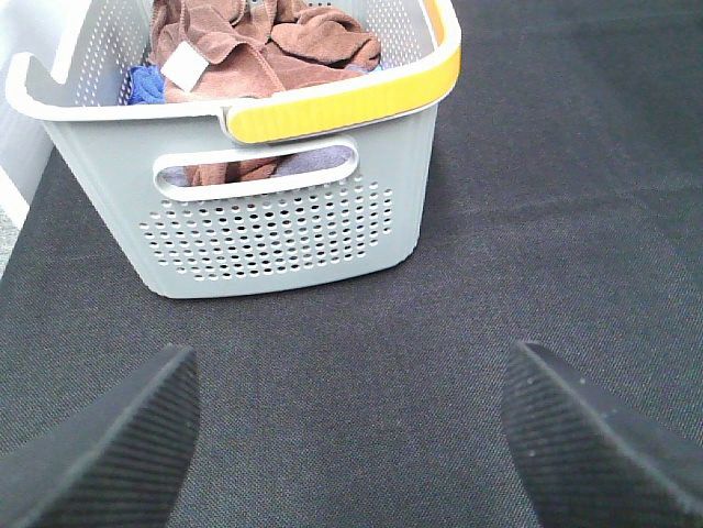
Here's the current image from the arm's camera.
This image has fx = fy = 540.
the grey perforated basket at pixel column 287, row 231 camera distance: 381 mm
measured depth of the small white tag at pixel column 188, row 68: 444 mm
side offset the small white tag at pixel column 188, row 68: 126 mm left
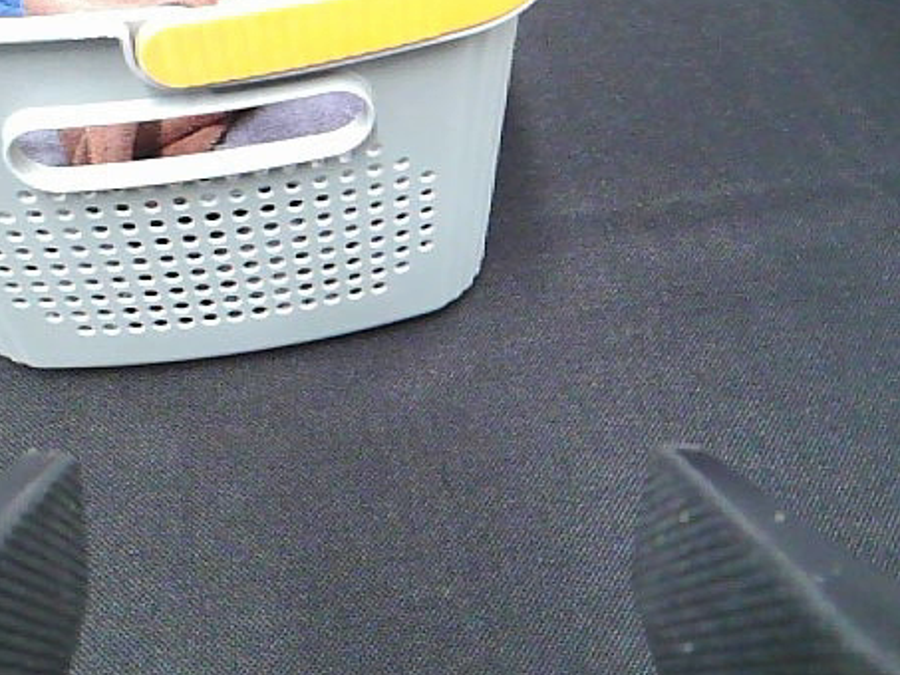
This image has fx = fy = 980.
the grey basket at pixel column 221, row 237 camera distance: 372 mm
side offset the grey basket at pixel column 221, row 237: 48 mm left
